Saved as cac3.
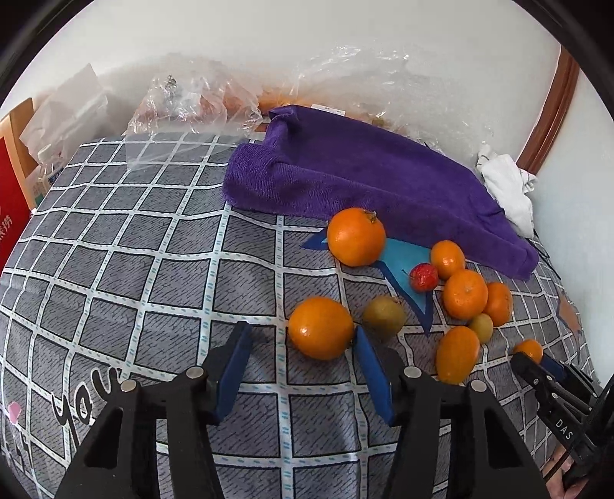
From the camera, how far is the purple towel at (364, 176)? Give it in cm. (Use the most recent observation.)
24.9 cm

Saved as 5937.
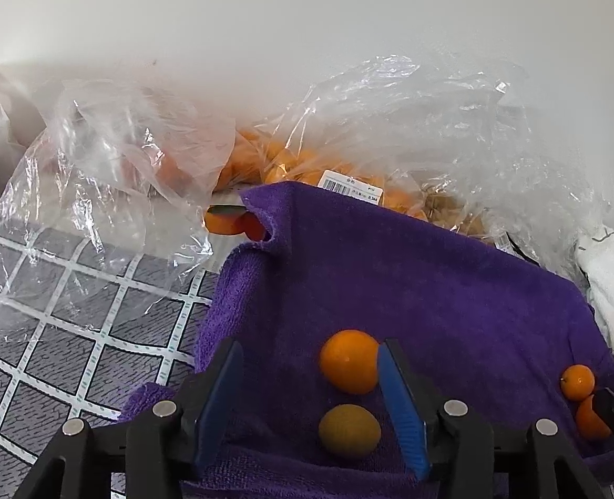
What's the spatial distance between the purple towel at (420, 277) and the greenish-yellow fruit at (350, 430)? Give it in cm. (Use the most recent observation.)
16.1 cm

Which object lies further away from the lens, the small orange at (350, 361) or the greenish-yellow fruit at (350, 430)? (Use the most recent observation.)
the small orange

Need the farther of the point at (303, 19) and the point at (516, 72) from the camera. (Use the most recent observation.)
the point at (303, 19)

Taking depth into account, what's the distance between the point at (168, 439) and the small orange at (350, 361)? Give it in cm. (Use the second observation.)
9.9 cm

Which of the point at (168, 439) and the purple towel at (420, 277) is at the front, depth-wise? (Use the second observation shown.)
the point at (168, 439)

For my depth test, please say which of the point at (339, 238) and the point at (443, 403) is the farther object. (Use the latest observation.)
the point at (339, 238)

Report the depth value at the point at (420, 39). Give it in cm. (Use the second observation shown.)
28.8 cm

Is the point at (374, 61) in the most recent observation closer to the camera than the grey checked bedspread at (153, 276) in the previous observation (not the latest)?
no

